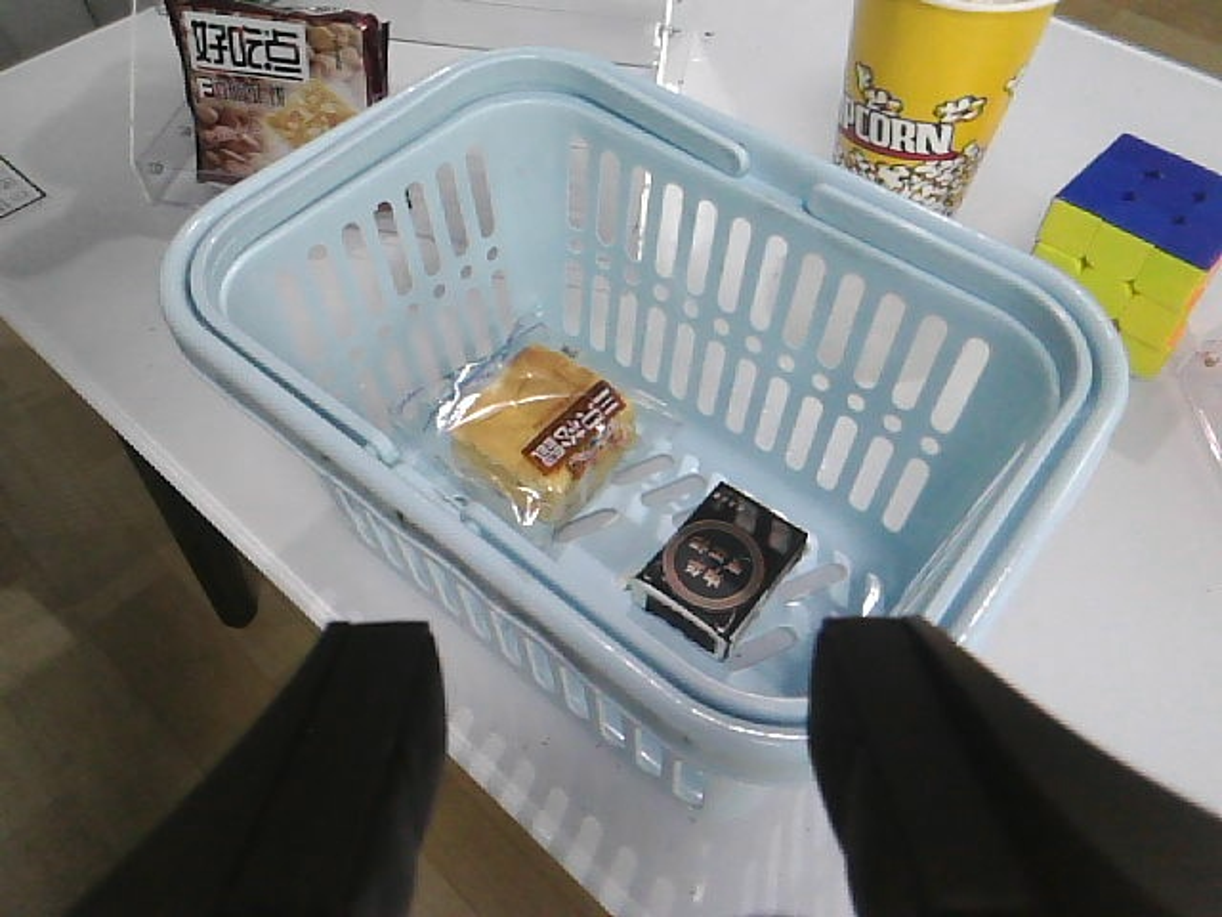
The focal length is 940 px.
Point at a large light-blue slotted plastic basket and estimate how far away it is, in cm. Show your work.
Location: (860, 362)
Edge pixels: (439, 604), (804, 155)
Size in the image = sqrt((804 - 439)^2 + (604 - 155)^2) = 579 px
Real size: about 26.1 cm
Depth = focal length * real size / size in the image = 940 * 26.1 / 579 = 42.4 cm
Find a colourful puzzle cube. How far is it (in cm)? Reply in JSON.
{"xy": [1131, 228], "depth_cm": 51.2}
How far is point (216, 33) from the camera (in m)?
0.584
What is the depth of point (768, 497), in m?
0.503
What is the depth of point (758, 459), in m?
0.504
